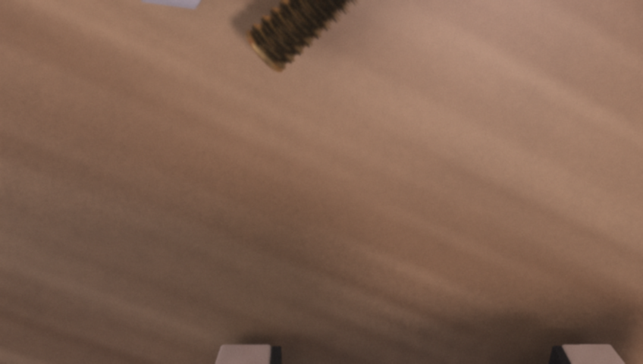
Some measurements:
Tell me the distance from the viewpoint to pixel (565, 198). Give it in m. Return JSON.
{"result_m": 0.080}
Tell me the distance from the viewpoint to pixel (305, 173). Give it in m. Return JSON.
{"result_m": 0.077}
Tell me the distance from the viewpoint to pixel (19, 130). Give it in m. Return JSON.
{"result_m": 0.073}
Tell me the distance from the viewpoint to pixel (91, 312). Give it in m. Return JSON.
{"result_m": 0.086}
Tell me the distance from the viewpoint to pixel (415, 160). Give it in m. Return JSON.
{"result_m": 0.076}
